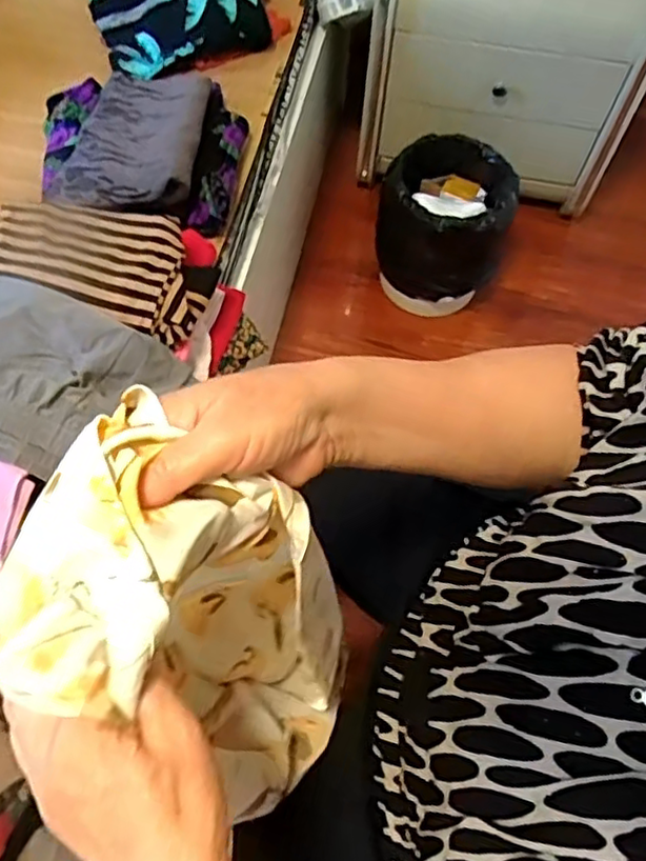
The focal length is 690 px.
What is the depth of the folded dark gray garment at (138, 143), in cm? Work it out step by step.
Endpoints: (47, 189), (191, 189)
True size ≈ 18.7 cm
Apparent size = 191 - 47 = 144 px
Depth = focal length × true size / apparent size = 690 × 18.7 / 144 = 89.6 cm
